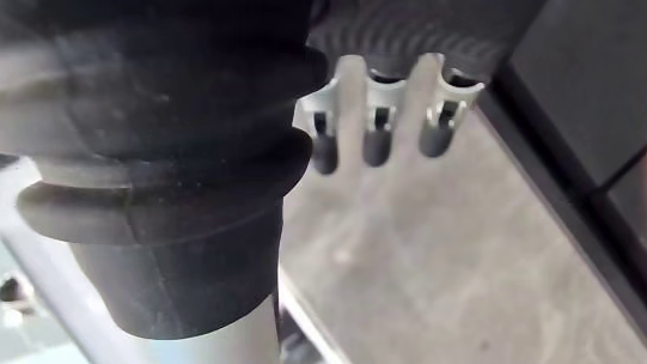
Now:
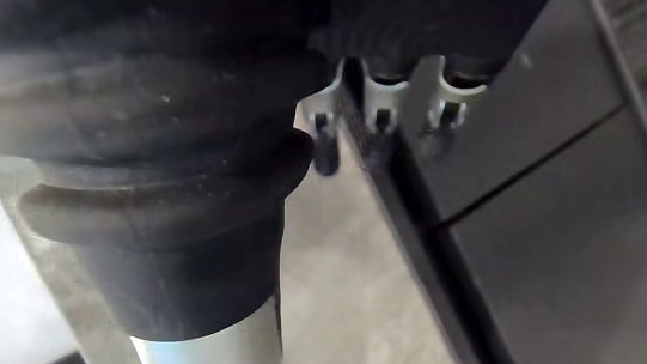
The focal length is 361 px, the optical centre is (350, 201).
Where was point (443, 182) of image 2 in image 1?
[590, 146]
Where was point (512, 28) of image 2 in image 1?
on the gripper
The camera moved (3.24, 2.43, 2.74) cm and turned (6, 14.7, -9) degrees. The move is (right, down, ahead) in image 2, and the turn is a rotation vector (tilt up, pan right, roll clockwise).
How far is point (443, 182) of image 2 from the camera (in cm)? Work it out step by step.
Same point in image 1: (590, 146)
Lens distortion: small
With the camera's turn undone = (590, 146) rotated by (-6, -14.7, 9) degrees = (475, 215)
Shift in y = 215 − 182 = 33 px
Pixels from centre = 215 − 201 = 14 px
Depth = (focal length × move down − pixels from centre × move ahead) ÷ shift = (361 × 2.43 − 14 × 2.74) ÷ 33 = (877.23 − 38.36) ÷ 33 = 838.87 ÷ 33 = 25.4 cm
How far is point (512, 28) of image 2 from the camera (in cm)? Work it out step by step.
Same point in image 1: it moves with the camera, so can't triangulate
Depth ≈ 7.2 cm
